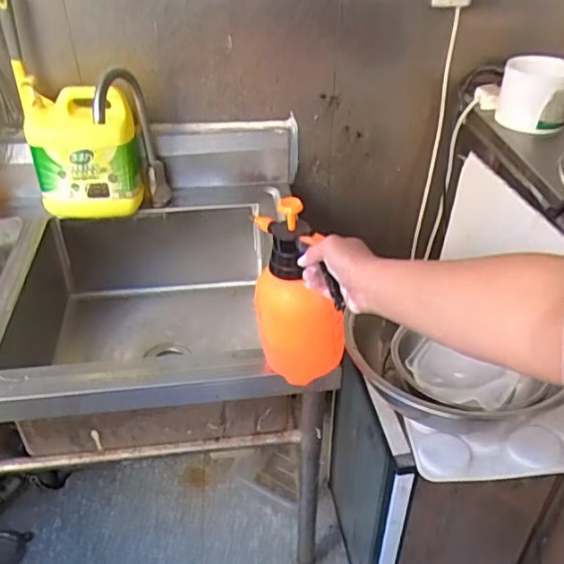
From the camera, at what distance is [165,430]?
1088 millimetres

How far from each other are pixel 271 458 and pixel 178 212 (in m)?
0.801

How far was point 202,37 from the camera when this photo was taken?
1287 mm

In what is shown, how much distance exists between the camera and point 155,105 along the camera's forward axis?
1.359 meters

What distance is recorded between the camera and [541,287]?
1.443ft

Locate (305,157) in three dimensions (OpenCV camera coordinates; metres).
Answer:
(0.063, -0.331, 1.505)

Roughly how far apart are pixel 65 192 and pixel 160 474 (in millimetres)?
901

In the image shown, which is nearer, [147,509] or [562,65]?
[562,65]

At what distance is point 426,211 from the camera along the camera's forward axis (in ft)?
5.299

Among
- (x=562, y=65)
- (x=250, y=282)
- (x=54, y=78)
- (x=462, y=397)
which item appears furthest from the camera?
(x=250, y=282)

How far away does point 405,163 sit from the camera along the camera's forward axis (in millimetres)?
1533

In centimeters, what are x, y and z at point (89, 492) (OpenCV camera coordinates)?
(-56.6, 62.1, 167.3)

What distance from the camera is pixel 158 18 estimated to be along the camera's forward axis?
1.261m

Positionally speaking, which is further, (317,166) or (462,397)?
(317,166)

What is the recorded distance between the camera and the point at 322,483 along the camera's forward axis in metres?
1.640

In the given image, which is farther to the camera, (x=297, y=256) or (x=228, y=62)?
(x=228, y=62)

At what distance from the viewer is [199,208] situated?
139.8 centimetres

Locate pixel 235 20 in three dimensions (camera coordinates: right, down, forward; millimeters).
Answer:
(-107, -596, 1292)

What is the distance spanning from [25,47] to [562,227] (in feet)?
3.862

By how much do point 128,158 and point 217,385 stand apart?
2.004ft

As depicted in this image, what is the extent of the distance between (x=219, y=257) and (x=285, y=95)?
0.439 m

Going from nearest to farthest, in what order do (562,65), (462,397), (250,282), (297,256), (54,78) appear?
1. (297,256)
2. (462,397)
3. (562,65)
4. (54,78)
5. (250,282)

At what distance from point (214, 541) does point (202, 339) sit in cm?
57.5
